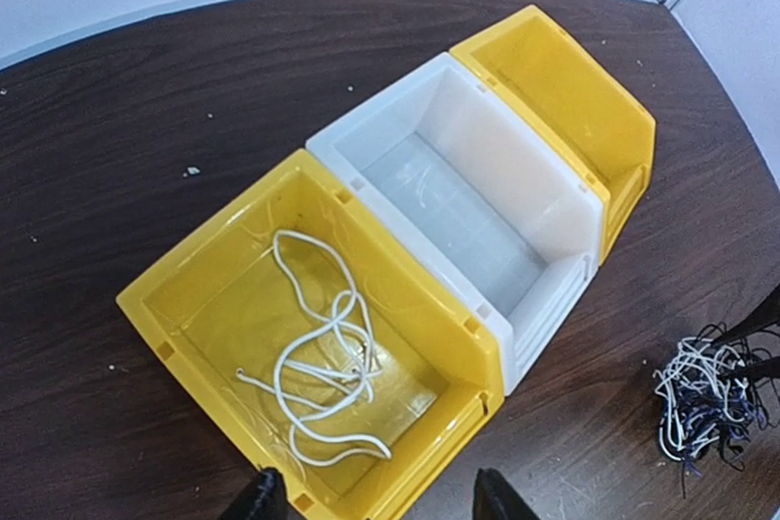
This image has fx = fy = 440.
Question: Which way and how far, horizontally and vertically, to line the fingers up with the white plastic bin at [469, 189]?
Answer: right: 68 mm; up: 6 mm

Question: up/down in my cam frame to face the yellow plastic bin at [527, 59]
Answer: up

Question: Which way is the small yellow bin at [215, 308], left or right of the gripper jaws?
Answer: left

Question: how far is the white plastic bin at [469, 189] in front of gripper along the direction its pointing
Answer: about 253 mm

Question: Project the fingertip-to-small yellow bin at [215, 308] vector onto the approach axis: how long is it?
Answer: about 159 mm

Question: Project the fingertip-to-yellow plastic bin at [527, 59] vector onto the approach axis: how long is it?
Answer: about 316 mm

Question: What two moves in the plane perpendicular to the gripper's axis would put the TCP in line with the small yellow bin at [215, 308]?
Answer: left: 101 mm; down: 44 mm

